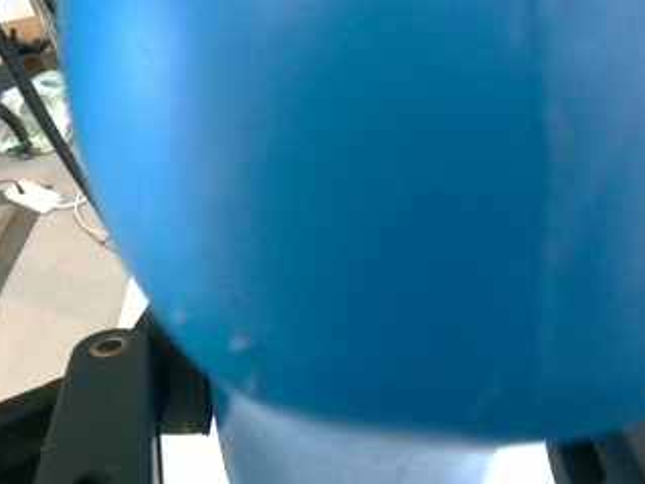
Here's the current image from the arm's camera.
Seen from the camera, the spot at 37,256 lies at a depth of 1355 millimetres.
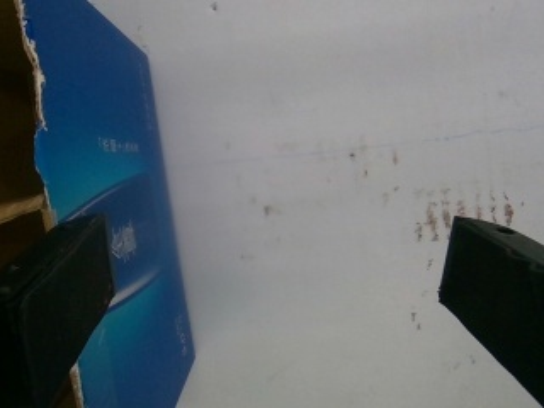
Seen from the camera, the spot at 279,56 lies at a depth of 275 millimetres.
